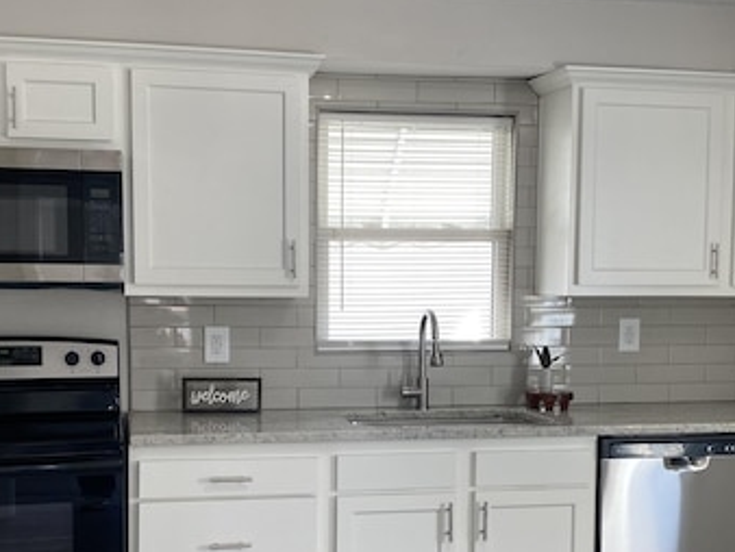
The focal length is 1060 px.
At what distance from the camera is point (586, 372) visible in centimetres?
400

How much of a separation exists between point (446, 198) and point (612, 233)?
630 mm

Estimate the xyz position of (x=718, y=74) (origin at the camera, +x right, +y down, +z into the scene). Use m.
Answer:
(1.21, -0.69, 3.74)

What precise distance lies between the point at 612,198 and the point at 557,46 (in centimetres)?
56

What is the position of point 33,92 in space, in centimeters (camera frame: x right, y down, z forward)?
(-102, -56, 329)

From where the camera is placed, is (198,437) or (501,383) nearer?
(198,437)

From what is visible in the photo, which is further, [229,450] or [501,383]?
[501,383]

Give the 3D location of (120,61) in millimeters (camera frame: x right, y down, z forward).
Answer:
(-767, -661, 3354)

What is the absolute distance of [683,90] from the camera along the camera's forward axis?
3734 millimetres

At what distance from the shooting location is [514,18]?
3707 millimetres

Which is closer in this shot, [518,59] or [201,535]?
[201,535]

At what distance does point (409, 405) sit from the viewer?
383cm

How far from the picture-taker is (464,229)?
3952 mm

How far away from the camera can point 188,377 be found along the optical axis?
366 cm

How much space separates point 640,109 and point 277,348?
1.51 m

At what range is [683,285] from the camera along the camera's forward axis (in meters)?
3.73

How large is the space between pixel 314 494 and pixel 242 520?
0.23 m

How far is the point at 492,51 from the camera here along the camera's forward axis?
3698 millimetres

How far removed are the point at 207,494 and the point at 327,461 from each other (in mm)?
377

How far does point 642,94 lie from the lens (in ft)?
12.2

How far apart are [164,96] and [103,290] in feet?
2.13
